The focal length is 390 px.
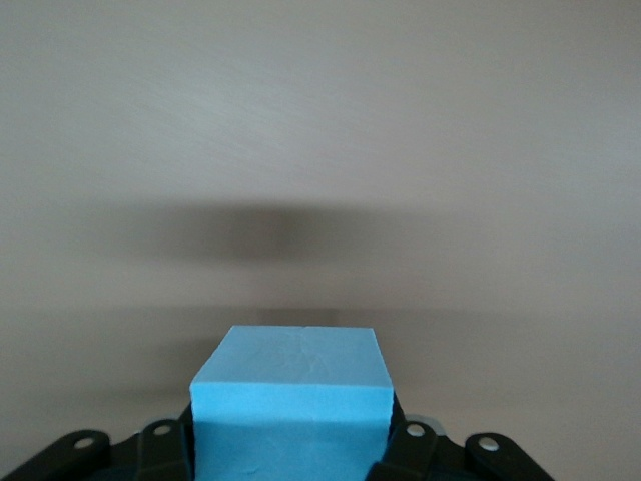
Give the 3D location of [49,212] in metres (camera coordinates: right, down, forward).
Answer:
(-0.126, -0.015, 0.177)

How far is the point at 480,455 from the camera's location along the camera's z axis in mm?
100

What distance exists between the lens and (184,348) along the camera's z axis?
0.653 ft

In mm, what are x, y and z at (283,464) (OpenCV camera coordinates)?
(-12, 65, 113)

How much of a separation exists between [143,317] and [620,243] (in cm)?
26.6

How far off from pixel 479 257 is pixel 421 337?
5.5cm

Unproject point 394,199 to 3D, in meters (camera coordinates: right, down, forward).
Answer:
(0.036, -0.023, 0.197)

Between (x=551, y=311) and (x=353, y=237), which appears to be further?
(x=551, y=311)

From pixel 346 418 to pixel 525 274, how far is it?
6.08 inches

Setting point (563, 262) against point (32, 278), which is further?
point (563, 262)

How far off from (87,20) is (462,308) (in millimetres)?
225

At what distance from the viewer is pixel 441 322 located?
0.710 ft

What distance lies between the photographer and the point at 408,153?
19.3 centimetres

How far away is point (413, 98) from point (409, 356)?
13.7cm

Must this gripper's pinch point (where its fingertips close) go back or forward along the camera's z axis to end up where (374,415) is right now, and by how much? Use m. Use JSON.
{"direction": "back", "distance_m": 0.053}

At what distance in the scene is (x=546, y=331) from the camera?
228mm

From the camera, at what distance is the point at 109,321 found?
0.190m

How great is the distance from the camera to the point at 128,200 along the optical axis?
0.179 m

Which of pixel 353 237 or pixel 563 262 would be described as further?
pixel 563 262

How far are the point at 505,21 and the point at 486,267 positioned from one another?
0.123 m

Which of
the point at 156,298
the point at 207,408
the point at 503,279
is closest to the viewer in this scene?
the point at 207,408

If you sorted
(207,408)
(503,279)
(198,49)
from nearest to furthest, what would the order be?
(207,408), (198,49), (503,279)

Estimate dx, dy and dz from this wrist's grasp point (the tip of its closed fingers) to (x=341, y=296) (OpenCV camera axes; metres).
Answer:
(0.019, -0.035, 0.040)

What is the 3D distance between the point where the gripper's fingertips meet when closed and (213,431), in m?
0.058

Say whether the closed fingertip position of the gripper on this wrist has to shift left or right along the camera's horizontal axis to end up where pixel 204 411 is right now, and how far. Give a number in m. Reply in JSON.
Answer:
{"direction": "left", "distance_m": 0.024}

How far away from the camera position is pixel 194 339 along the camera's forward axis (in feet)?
0.652

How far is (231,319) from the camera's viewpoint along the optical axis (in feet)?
0.654
